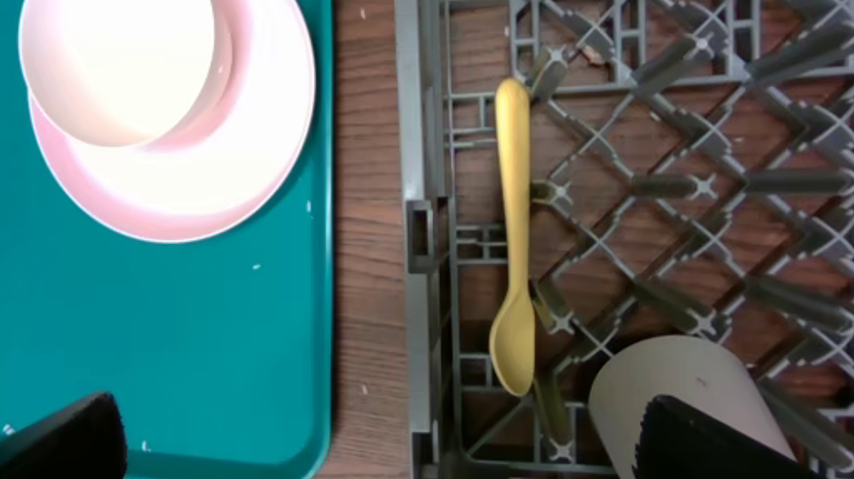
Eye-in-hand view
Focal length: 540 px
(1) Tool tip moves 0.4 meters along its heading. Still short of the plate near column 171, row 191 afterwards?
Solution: no
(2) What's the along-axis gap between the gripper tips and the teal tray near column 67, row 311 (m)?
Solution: About 0.235 meters, forward only.
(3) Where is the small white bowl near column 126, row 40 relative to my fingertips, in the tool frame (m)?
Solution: Move 0.161 meters to the left, 0.036 meters up and 0.282 meters forward.
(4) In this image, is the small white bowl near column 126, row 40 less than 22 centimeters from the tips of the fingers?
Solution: no
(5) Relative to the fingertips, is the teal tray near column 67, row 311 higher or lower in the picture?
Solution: In the picture, the teal tray near column 67, row 311 appears higher than the fingertips.
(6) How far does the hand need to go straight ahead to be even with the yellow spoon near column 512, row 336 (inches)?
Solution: Estimated 5.7 inches.
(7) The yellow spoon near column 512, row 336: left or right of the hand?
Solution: Confirmed: right.
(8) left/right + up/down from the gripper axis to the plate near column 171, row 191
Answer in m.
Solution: The in-plane displacement from the gripper axis to the plate near column 171, row 191 amounts to 0.133 meters to the left and 0.051 meters down.
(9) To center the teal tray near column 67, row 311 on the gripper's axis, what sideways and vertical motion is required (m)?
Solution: The in-plane displacement from the gripper axis to the teal tray near column 67, row 311 amounts to 0.213 meters to the left and 0.134 meters down.
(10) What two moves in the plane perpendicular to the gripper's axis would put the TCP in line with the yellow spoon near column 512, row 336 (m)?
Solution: In the gripper frame, pointing the fingers straight at the yellow spoon near column 512, row 336 calls for a shift of 0.063 meters to the right and 0.087 meters down.
